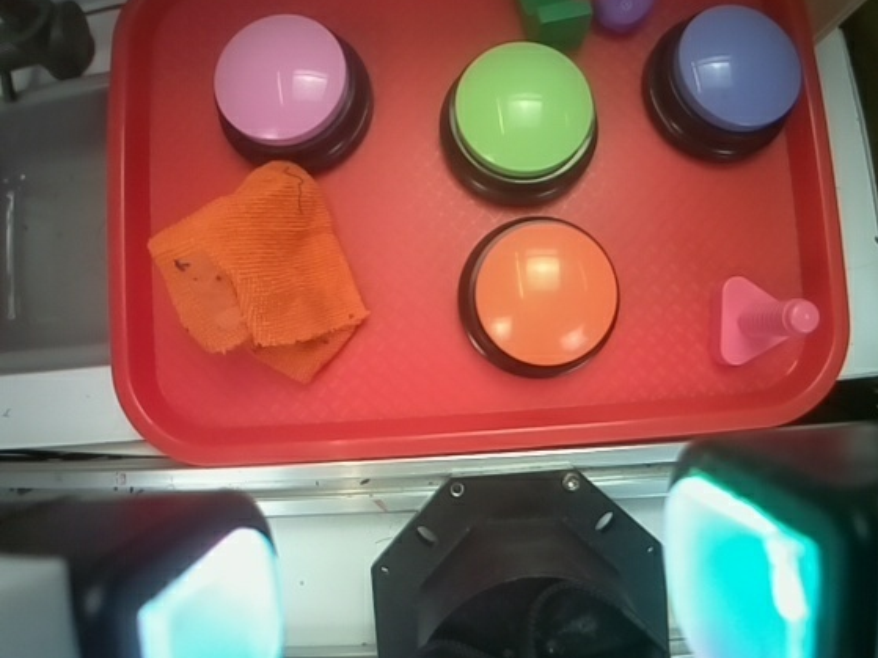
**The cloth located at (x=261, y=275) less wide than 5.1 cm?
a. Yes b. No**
b

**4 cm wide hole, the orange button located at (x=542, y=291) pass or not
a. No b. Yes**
a

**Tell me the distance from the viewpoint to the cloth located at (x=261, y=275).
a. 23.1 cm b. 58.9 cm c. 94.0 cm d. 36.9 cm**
a

